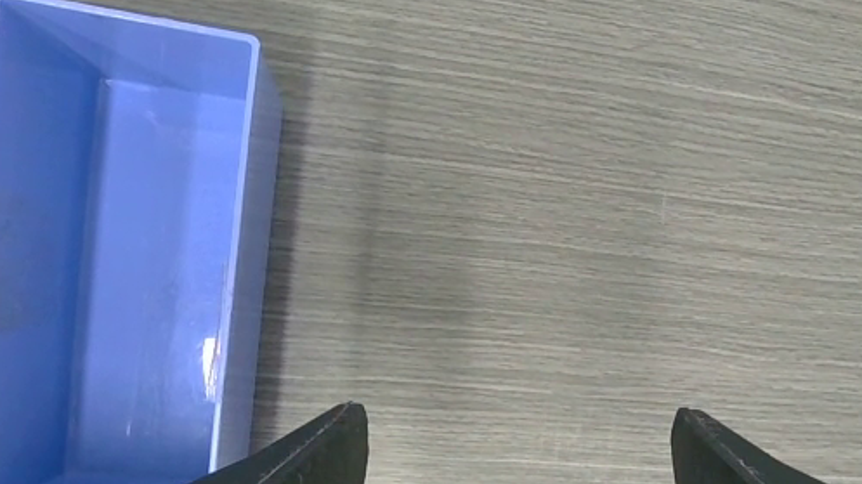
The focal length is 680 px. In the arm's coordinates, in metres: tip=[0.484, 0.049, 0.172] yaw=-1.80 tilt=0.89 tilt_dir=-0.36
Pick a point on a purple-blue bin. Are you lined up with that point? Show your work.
Purple-blue bin: at (130, 146)
Spot straight below the gripper: (464, 381)
Error right in the picture ≈ -0.135 m
Error up in the picture ≈ 0.094 m
Picture right, in the arm's axes = (cos(yaw), sin(yaw)) = (cos(-1.80), sin(-1.80)) = (-0.227, -0.974)
Picture up, in the arm's axes = (-sin(yaw), cos(yaw)) = (0.974, -0.227)
Move = error right × picture right + error up × picture up = -0.135 × (-0.227, -0.974) + 0.094 × (0.974, -0.227) = (0.122, 0.110) m
Goal = tip + move = (0.484, 0.049) + (0.122, 0.110) = (0.606, 0.159) m
Length of the move = √(0.122² + 0.110²) = 0.164 m
Lined up (within 0.02 m)? 0.164 ≥ 0.02, so no
